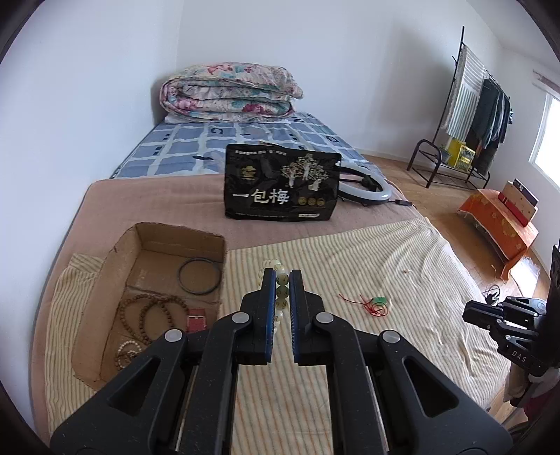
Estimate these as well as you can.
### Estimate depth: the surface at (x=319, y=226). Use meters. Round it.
0.47 m

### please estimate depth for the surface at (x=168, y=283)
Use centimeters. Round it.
29 cm

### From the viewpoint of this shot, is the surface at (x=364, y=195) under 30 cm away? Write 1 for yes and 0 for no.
0

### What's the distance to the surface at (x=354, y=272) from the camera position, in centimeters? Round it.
37 cm

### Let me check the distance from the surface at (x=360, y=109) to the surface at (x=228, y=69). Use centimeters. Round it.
123 cm

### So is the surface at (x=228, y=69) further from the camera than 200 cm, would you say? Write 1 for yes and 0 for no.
0

